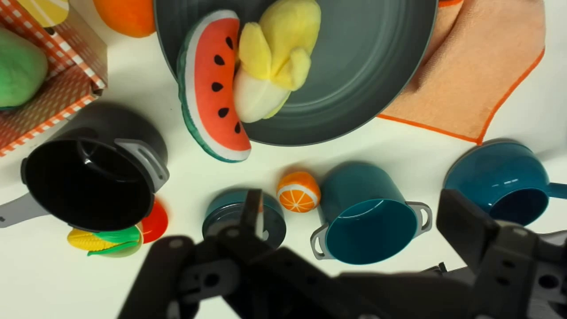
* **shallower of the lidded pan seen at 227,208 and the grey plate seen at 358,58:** the grey plate
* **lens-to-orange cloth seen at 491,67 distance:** 36.2 cm
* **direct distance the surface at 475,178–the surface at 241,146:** 31.2 cm
